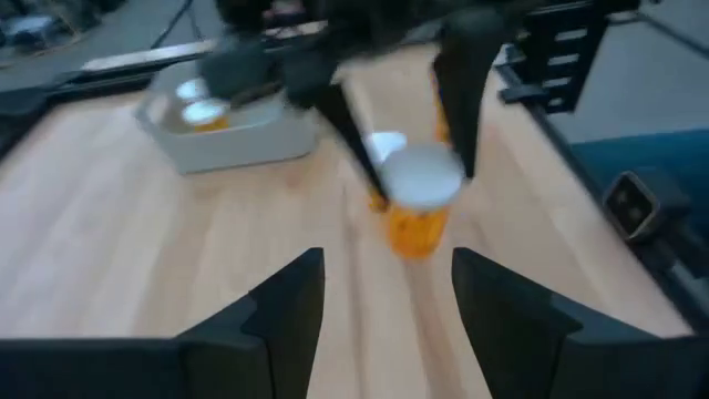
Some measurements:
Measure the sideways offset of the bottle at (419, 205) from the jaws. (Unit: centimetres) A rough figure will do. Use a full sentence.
The left/right displacement of the bottle at (419, 205) relative to the tool tip is 2 centimetres to the right.
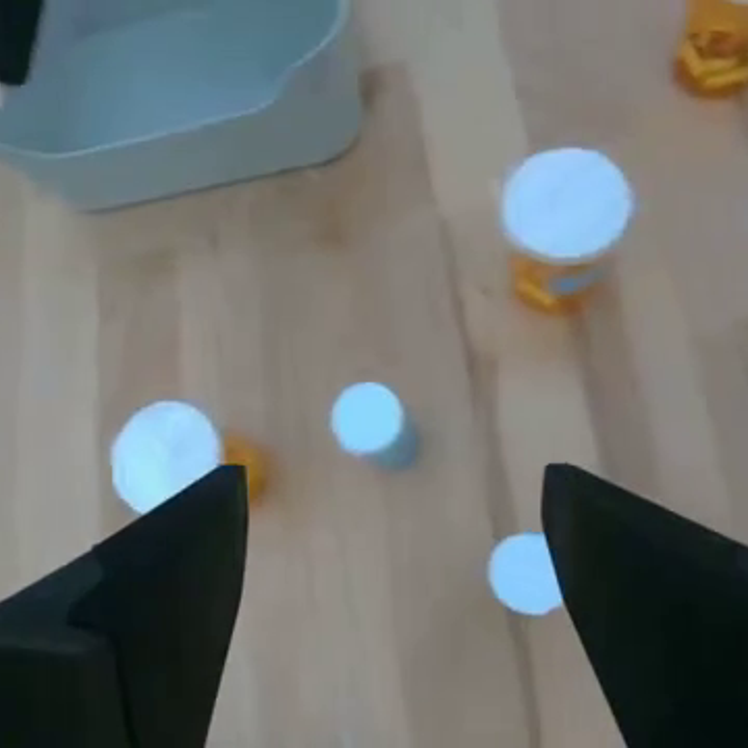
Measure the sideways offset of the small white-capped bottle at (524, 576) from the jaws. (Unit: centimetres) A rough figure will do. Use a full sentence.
The left/right displacement of the small white-capped bottle at (524, 576) relative to the tool tip is 5 centimetres to the right.
